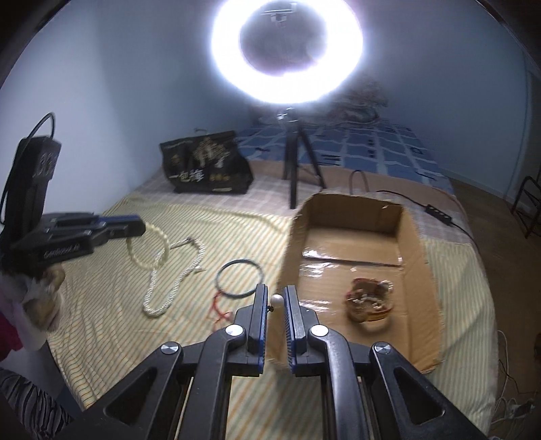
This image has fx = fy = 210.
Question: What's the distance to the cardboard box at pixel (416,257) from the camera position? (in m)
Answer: about 0.229 meters

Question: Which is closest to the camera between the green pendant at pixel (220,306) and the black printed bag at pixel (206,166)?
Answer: the green pendant

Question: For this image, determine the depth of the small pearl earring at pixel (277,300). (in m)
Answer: about 0.119 meters

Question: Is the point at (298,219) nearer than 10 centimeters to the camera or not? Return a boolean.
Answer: false

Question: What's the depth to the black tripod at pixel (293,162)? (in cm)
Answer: about 39.8 centimeters

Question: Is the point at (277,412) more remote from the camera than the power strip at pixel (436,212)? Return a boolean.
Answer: false

